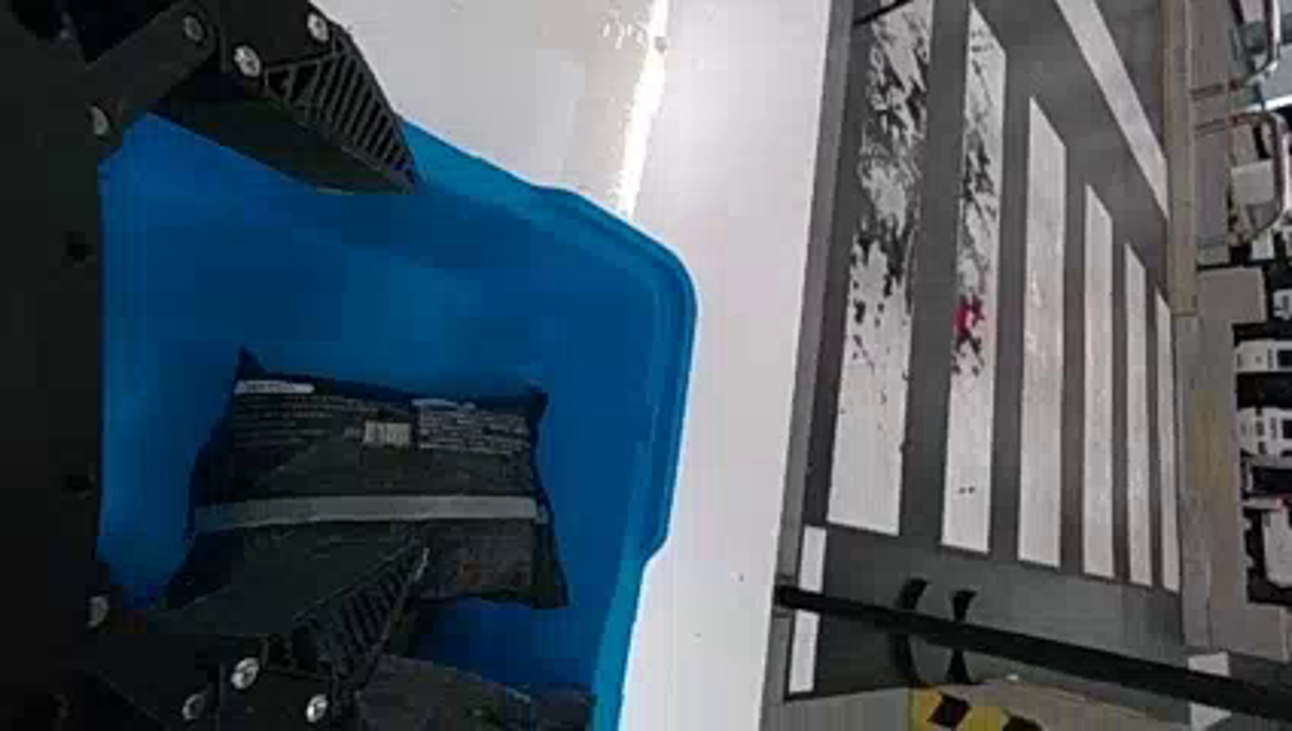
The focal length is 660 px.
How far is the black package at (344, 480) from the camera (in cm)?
21.7
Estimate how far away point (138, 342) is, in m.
0.209
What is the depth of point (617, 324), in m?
0.280
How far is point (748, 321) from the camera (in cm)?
42.3
